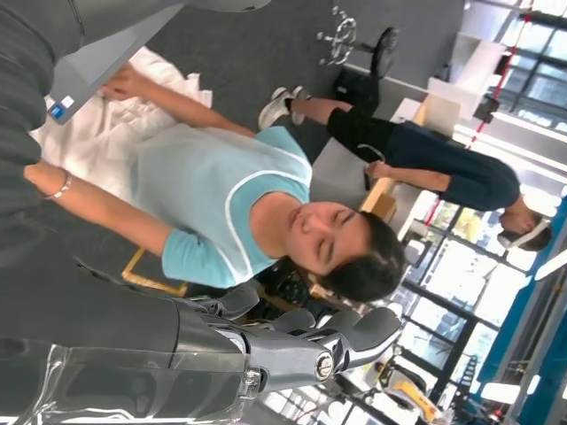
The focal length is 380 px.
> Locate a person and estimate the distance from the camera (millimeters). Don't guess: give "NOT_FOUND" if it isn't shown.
(x=226, y=196), 833 millimeters
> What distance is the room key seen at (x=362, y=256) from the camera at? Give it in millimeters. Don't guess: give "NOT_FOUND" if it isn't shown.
NOT_FOUND
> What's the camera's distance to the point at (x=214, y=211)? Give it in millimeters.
833 millimeters
